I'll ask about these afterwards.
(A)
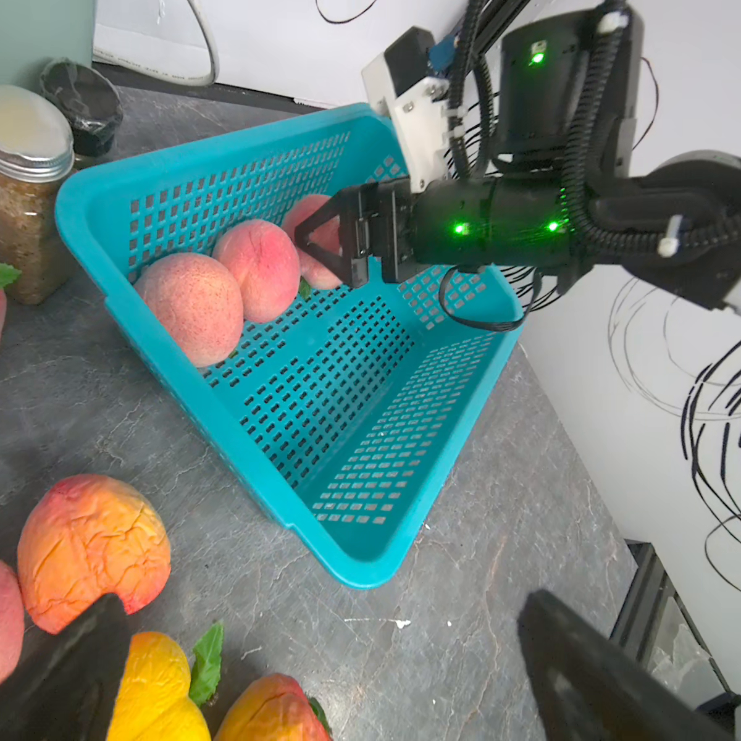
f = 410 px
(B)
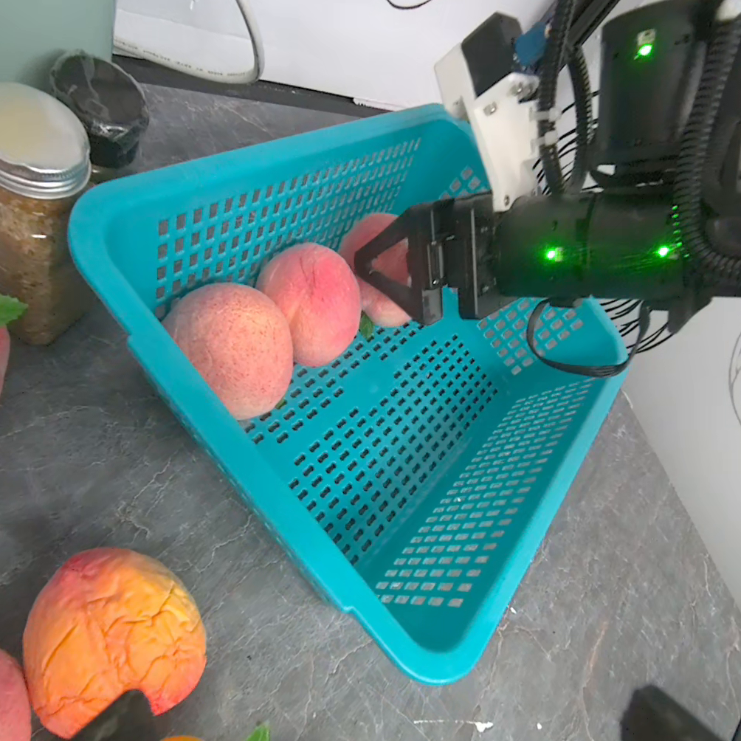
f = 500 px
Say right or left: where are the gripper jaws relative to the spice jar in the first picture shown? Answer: Right.
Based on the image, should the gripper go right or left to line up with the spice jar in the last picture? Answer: Left.
